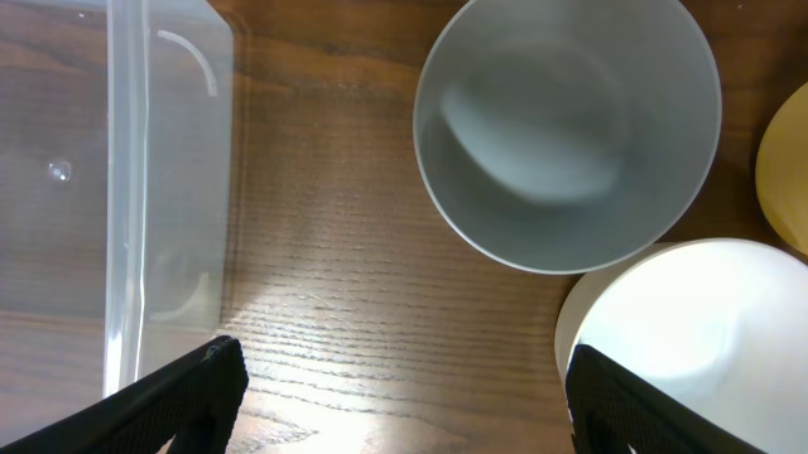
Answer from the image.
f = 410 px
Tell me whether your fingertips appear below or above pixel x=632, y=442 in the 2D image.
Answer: The fingertips appear above pixel x=632, y=442 in the 2D image.
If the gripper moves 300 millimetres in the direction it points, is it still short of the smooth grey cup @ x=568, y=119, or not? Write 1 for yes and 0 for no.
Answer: 0
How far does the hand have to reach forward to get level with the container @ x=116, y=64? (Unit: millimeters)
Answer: 142 millimetres ahead.
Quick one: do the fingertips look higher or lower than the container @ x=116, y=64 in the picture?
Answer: In the picture, the fingertips appear lower than the container @ x=116, y=64.
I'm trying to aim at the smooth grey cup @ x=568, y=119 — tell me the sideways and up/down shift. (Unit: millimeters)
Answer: Jog 83 millimetres to the right and 35 millimetres up.
